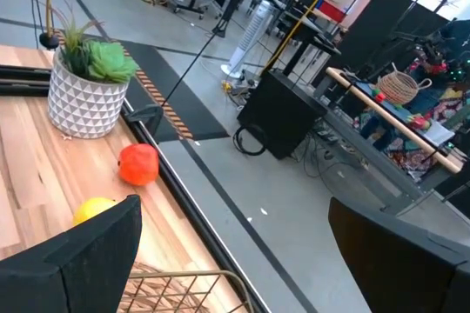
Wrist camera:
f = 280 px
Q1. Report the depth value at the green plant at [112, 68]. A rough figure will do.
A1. 0.48 meters

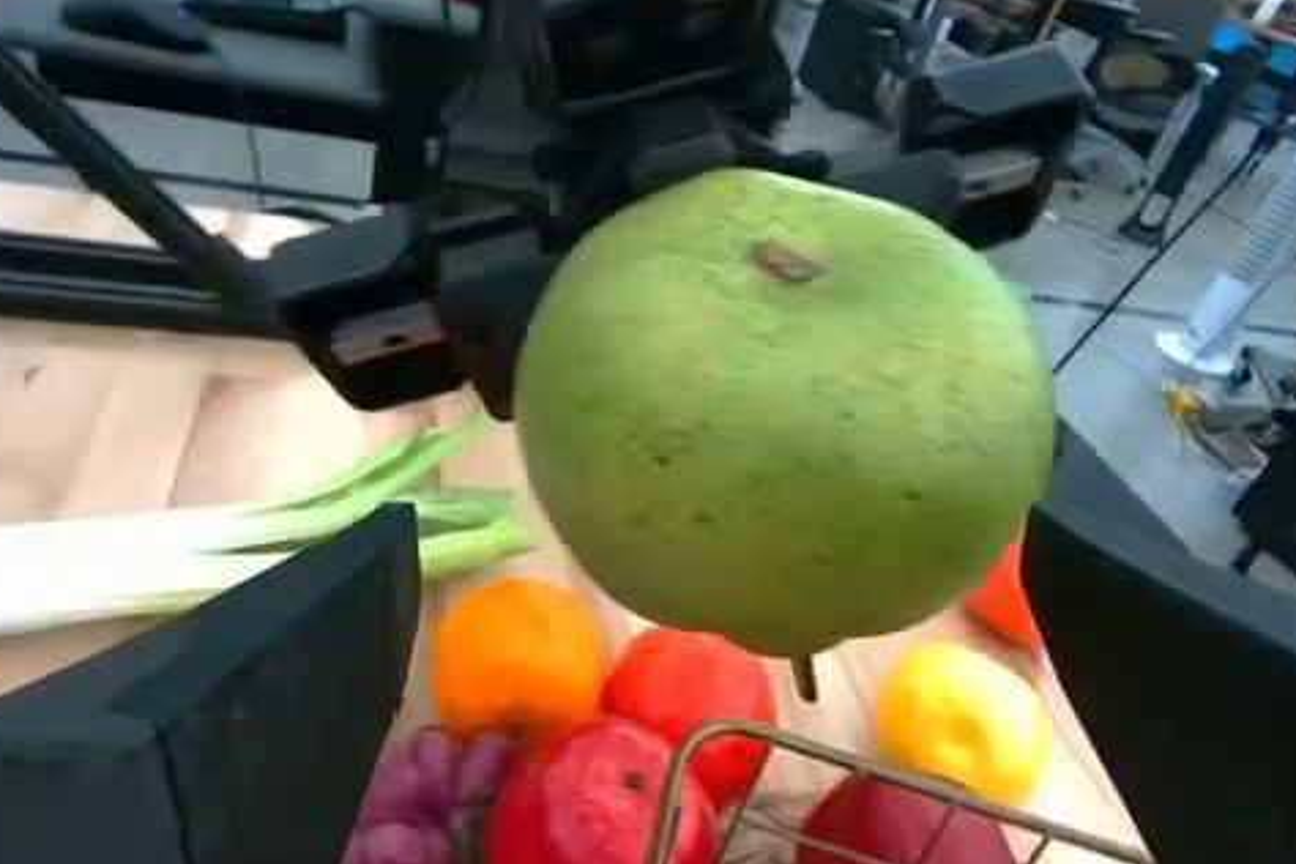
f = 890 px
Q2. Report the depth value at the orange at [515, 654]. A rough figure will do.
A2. 0.35 meters

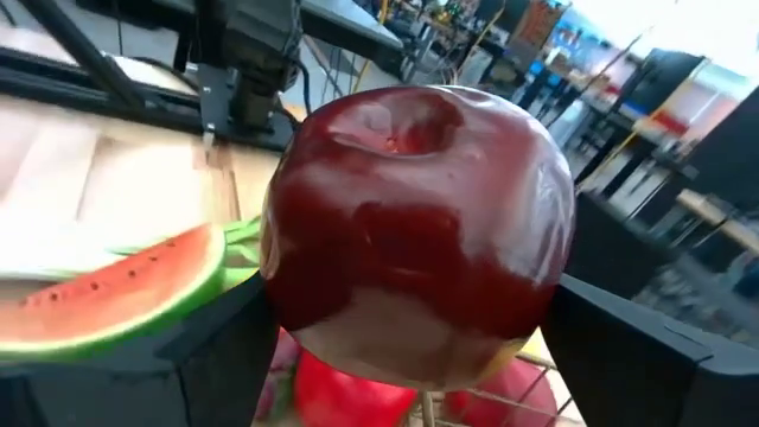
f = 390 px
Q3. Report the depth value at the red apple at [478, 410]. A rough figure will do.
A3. 0.26 meters

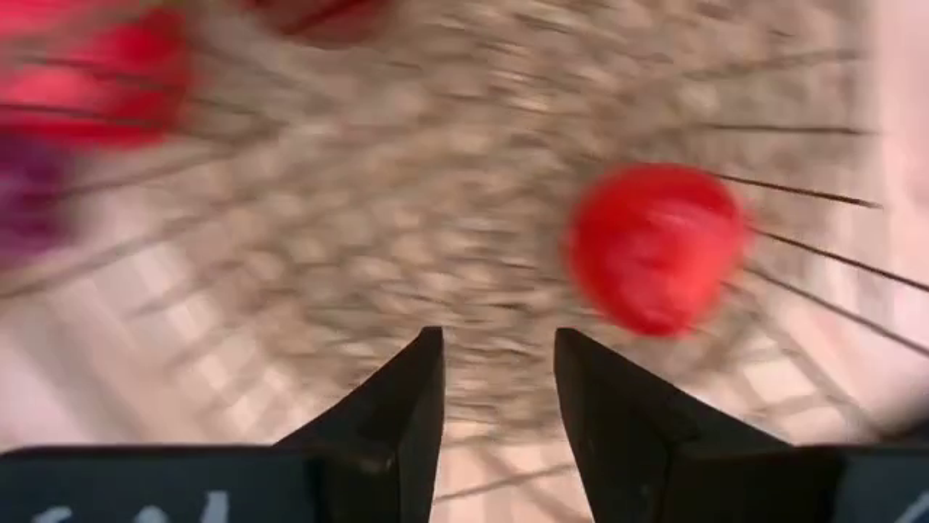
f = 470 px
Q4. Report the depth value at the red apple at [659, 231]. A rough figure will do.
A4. 0.20 meters

